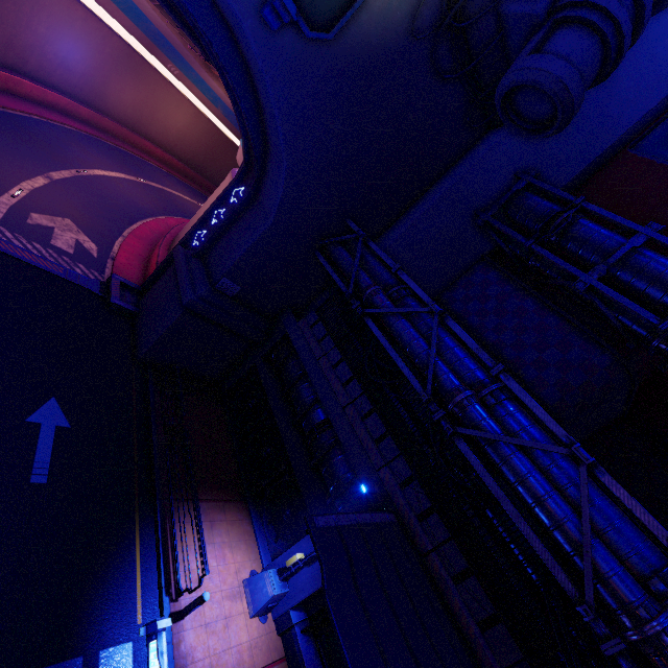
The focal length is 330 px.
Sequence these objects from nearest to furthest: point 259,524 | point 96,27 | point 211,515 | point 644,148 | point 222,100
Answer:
1. point 211,515
2. point 259,524
3. point 644,148
4. point 96,27
5. point 222,100

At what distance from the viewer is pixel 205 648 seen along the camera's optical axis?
351 inches

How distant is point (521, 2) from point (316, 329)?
1313cm

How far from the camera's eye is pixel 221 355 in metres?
16.3

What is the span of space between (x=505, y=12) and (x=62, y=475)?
19.9 meters

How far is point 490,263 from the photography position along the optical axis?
49.4 feet

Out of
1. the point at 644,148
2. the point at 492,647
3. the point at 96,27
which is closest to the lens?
the point at 492,647

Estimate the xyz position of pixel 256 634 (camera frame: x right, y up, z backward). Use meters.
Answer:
(-2.37, -9.16, -10.20)

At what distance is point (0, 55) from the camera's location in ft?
69.7

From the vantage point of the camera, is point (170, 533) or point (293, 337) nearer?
point (170, 533)

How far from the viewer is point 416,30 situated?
11023 mm

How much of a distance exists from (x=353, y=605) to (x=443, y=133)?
627 inches

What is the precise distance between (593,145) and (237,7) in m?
14.4

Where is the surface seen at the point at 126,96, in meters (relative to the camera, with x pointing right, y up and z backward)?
(-19.89, 22.79, -32.06)

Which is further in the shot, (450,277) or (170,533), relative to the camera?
(450,277)

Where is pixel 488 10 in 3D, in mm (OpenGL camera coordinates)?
(5119, 10669, -11031)

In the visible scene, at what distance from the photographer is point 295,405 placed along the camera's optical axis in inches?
569

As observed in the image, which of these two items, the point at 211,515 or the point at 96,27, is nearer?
the point at 211,515

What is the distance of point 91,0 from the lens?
932 inches

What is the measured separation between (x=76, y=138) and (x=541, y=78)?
32482mm

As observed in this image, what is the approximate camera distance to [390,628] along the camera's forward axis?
20.7 ft

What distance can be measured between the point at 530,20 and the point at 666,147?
324 inches

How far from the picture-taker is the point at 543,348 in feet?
41.1
